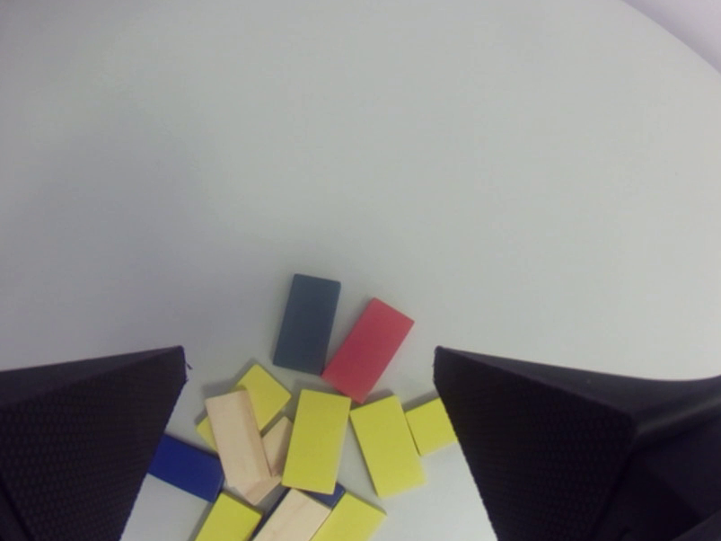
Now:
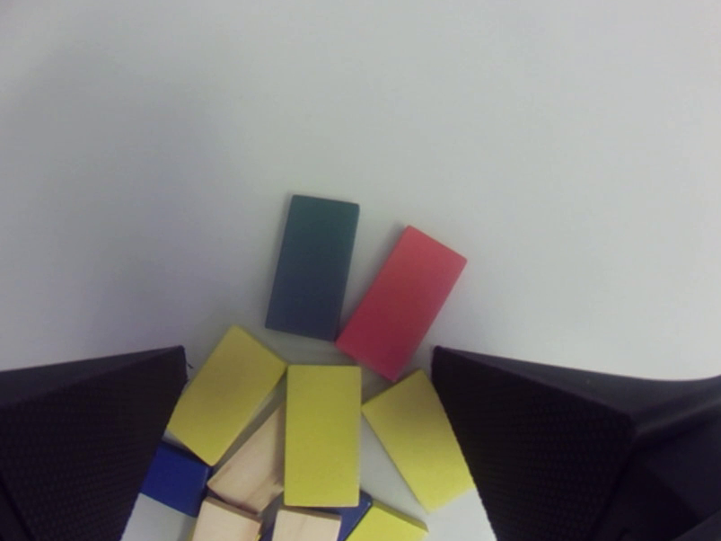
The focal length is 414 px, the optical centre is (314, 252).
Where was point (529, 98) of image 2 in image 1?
[472, 201]
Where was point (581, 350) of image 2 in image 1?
hidden
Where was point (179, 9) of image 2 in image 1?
[211, 115]
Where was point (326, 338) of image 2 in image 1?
[315, 372]
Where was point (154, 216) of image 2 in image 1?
[193, 280]
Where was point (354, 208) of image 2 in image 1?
[337, 284]
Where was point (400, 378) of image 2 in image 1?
[368, 401]
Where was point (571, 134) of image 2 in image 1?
[503, 227]
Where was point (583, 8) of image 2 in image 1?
[528, 119]
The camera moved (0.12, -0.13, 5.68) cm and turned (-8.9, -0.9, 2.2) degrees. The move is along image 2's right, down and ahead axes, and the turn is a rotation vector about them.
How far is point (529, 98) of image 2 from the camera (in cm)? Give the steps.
Same point in image 1: (472, 201)
Lens distortion: too large to triangulate
Depth ~ 12.8 cm
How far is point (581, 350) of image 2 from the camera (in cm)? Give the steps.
Same point in image 1: hidden, so can't triangulate
Depth ~ 11.0 cm
